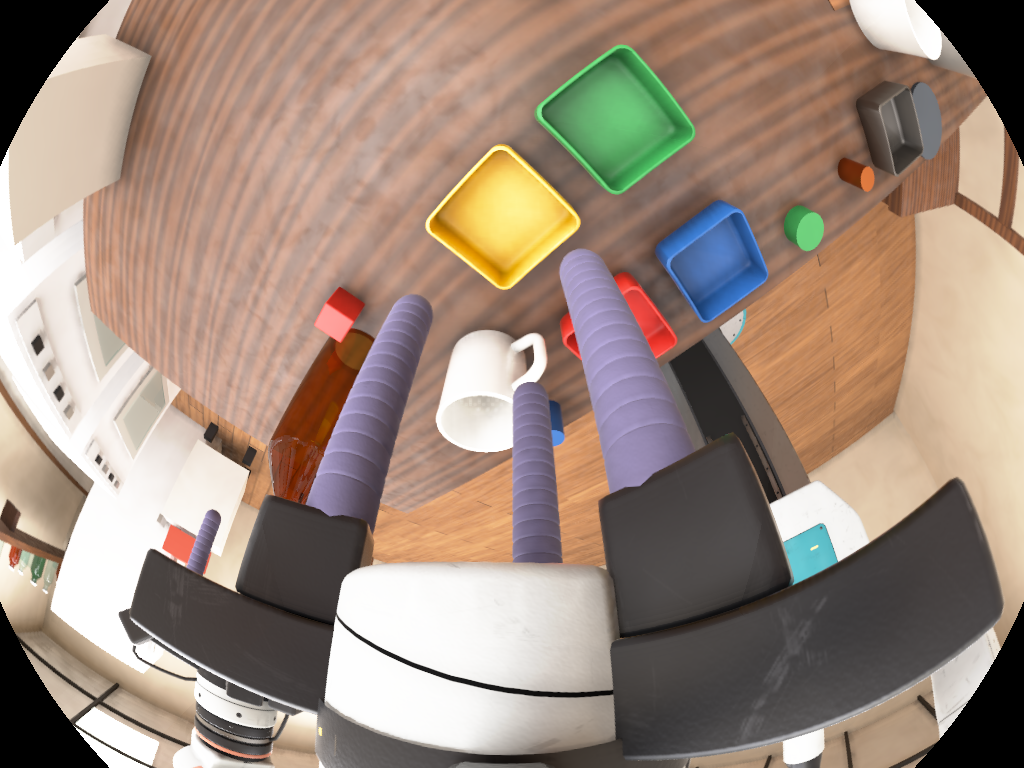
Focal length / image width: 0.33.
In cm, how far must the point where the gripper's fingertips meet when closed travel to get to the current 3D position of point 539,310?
19.7

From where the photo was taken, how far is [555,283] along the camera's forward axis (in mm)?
307

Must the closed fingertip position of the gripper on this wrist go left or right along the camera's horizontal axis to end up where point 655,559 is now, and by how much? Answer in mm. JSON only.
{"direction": "right", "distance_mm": 21}

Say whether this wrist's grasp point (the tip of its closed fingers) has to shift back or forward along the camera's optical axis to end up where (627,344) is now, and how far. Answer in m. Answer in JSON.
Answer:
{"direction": "back", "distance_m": 0.071}

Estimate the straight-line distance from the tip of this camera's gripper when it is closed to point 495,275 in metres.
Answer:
0.155

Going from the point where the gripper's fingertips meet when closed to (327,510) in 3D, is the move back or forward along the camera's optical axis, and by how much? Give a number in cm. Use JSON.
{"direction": "back", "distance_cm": 8.0}

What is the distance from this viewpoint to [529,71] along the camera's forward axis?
0.570 ft

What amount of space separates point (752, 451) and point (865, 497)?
9.749 feet

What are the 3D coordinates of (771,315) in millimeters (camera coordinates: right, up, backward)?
(1141, 301, -1146)

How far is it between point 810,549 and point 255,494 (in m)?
3.734

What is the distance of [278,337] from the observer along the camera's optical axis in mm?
343

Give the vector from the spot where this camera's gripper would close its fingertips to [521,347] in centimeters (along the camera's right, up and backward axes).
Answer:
(1.1, 1.0, -18.6)

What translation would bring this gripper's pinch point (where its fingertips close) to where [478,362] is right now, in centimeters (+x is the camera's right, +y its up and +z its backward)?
(-2.8, -0.6, -16.2)

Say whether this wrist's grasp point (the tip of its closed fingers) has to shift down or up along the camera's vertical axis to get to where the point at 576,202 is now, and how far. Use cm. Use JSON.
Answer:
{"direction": "up", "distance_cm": 12.7}

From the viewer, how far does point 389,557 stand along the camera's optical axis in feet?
11.114

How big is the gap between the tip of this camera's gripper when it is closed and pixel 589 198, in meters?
0.183

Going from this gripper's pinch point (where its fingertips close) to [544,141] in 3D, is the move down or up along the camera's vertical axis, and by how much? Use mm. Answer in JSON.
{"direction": "up", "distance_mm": 165}

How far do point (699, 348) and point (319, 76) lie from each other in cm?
98.3

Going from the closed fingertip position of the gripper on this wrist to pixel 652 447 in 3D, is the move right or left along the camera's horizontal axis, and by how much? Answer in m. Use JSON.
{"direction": "right", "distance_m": 0.024}

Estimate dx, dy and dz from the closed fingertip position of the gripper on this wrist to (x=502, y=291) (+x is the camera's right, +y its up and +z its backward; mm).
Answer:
(-7, 63, -174)
